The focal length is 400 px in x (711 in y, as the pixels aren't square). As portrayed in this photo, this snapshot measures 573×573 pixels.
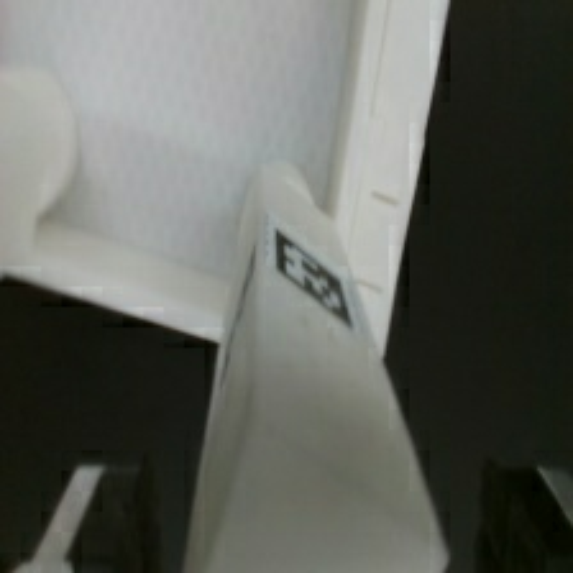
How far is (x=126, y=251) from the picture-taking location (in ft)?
0.579

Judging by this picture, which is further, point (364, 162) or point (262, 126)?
point (262, 126)

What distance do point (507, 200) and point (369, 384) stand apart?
0.467 ft

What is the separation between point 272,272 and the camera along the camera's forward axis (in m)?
0.088

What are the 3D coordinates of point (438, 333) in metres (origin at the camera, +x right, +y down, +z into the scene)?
(0.072, 0.014, 0.197)

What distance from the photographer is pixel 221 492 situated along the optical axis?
0.058 metres

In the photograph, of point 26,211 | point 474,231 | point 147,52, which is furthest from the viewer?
point 474,231

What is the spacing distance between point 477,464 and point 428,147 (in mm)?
100

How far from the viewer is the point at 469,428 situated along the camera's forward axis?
20.8 cm

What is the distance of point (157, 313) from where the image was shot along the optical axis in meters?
0.158

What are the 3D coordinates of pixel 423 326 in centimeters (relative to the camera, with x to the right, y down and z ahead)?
(6.4, 1.2, 19.6)

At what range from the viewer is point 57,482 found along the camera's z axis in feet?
0.656

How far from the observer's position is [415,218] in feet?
0.611

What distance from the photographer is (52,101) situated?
158 mm

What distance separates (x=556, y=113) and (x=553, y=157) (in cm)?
1.1

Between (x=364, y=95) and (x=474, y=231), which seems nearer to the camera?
(x=364, y=95)

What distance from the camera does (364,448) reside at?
0.201 feet

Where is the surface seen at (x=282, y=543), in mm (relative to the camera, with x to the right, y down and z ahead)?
(-1, 20, 55)

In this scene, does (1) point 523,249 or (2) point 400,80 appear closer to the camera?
(2) point 400,80

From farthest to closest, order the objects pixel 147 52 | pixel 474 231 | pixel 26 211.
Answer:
pixel 474 231 > pixel 147 52 > pixel 26 211

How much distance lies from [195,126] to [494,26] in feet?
0.426

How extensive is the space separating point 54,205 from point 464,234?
18.3 centimetres

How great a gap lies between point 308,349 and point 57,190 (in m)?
0.133
